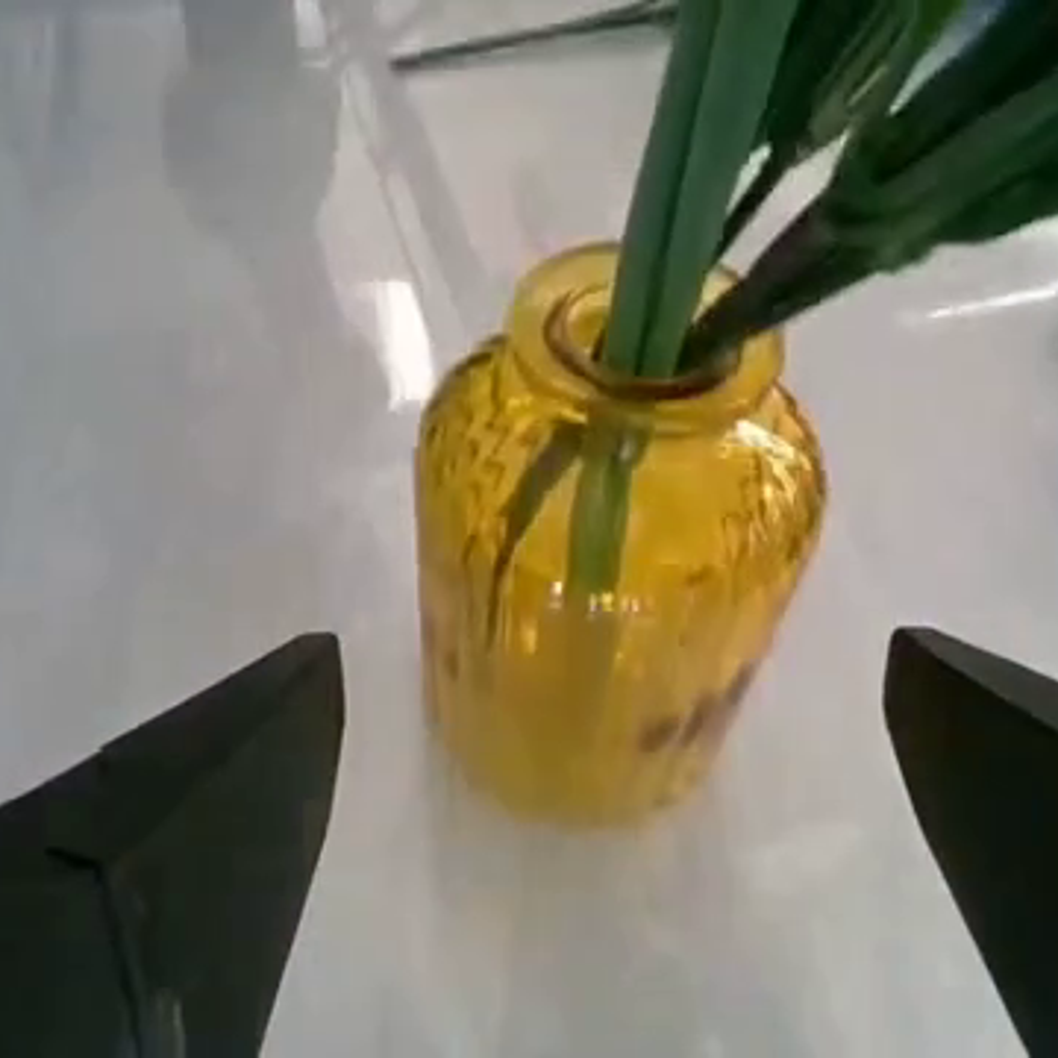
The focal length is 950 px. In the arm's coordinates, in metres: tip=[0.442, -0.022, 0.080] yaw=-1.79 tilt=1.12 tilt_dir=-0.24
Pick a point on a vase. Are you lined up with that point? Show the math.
Vase: pixel (583, 680)
Where the gripper would land if it went straight down: (552, 946)
Gap right in the image ≈ 0.001 m
Gap up in the image ≈ 0.018 m
Image right, in the arm's axes = (cos(yaw), sin(yaw)) = (cos(-1.79), sin(-1.79)) = (-0.217, -0.976)
Image up, in the arm's axes = (-sin(yaw), cos(yaw)) = (0.976, -0.217)
Move = gap right * image right + gap up * image up = 0.001 * (-0.217, -0.976) + 0.018 * (0.976, -0.217) = (0.017, -0.005) m
Target = tip + move = (0.442, -0.022) + (0.017, -0.005) = (0.459, -0.027) m
Distance to move = sqrt(0.017^2 + (-0.005)^2) = 0.018 m
Lined up (within 0.02 m)? 0.018 < 0.02, so yes
